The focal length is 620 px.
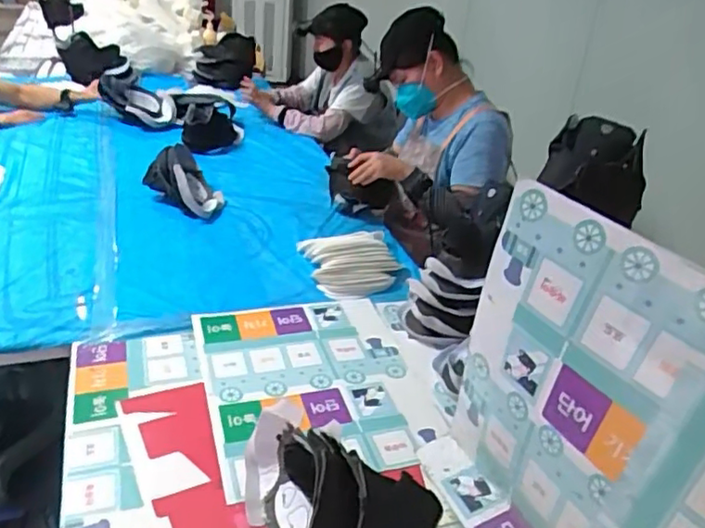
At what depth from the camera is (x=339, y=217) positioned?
1749 millimetres

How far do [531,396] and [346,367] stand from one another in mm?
451

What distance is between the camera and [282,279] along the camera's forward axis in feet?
4.919

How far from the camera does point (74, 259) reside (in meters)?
1.422

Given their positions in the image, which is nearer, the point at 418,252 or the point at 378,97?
the point at 418,252

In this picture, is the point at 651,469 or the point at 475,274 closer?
the point at 651,469

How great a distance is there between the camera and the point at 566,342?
0.750 m

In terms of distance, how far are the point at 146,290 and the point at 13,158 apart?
2.701 ft

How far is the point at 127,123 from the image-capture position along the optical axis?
218.8 cm

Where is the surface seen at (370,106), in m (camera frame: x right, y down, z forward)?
(0.068, -0.598, 2.335)

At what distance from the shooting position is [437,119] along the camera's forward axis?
1.920 m

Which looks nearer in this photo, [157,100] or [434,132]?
[434,132]

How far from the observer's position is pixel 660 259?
65.0cm

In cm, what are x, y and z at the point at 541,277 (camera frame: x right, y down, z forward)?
(23.4, 1.7, 76.6)

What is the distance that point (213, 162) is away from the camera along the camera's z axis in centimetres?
202.6

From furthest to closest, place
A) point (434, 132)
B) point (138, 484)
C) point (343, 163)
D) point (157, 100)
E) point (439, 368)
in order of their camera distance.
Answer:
1. point (157, 100)
2. point (434, 132)
3. point (343, 163)
4. point (439, 368)
5. point (138, 484)

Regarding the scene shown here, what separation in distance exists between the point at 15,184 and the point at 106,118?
1.738 ft

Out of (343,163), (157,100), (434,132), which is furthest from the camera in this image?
(157,100)

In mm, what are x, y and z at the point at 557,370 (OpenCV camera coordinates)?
(254, 133, 767)

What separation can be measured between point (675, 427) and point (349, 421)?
0.553 metres

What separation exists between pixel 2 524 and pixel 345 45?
1.884m

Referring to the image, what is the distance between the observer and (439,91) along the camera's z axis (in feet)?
5.917

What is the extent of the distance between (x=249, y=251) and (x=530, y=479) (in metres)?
0.918
